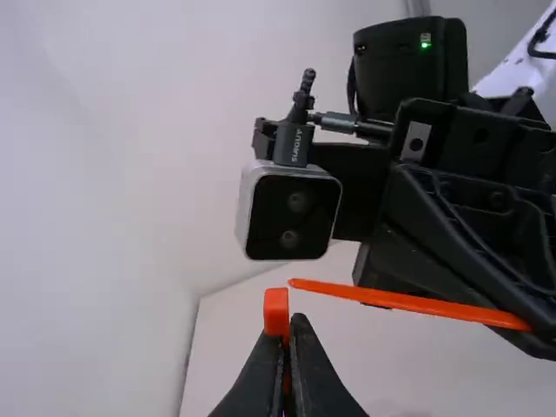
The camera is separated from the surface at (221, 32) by 749 millimetres.
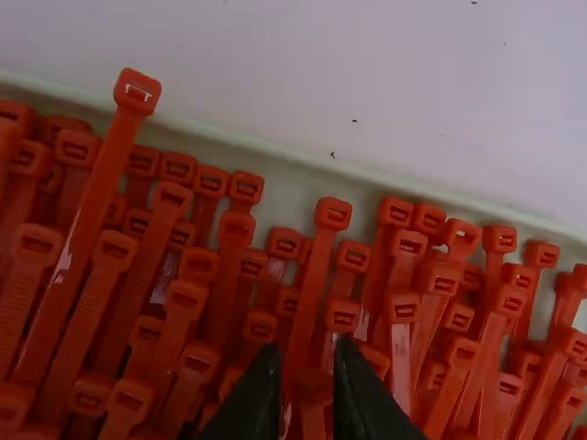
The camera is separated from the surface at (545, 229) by 121 millimetres.
